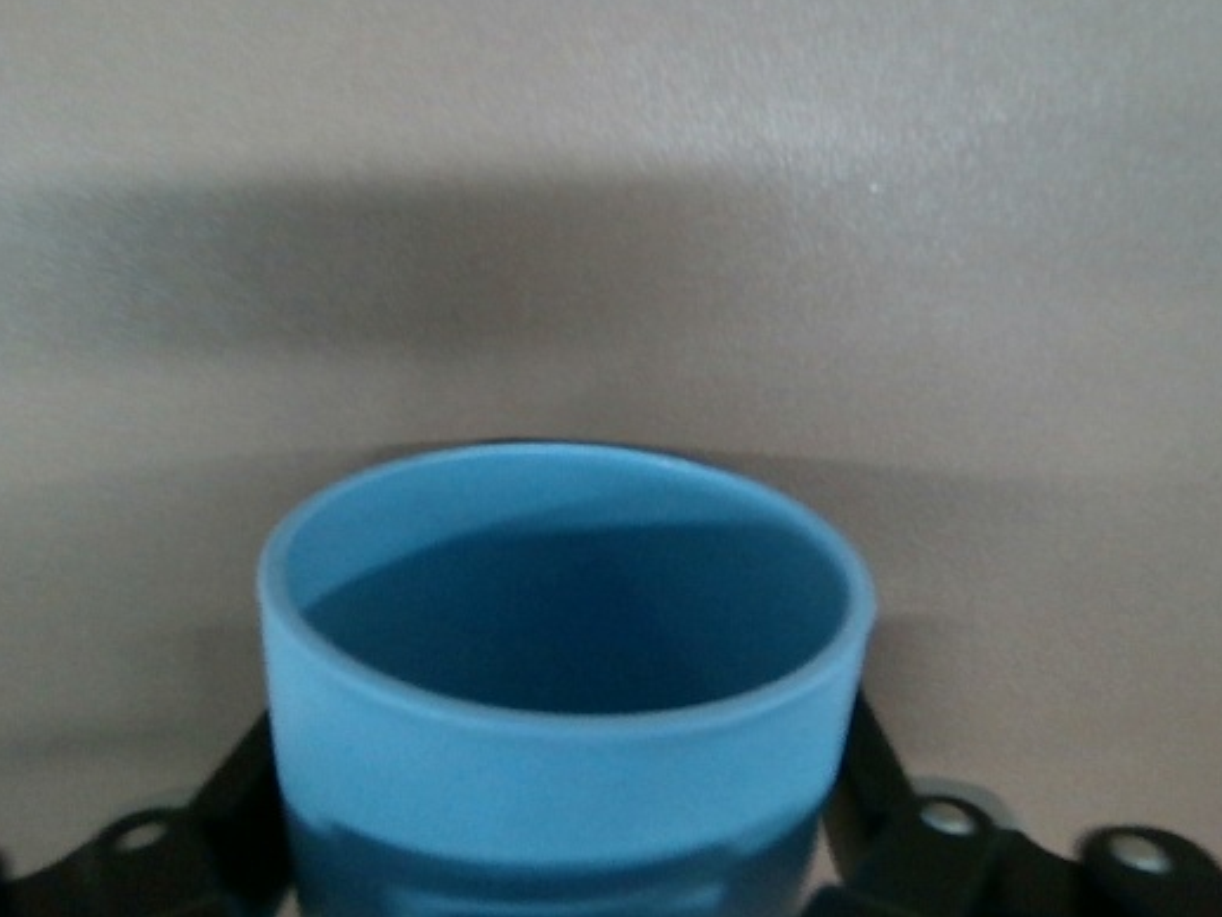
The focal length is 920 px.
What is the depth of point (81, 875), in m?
0.101
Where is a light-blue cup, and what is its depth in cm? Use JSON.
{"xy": [563, 665], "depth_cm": 15.9}
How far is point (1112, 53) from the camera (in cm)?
14.7
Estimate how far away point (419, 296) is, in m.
0.154
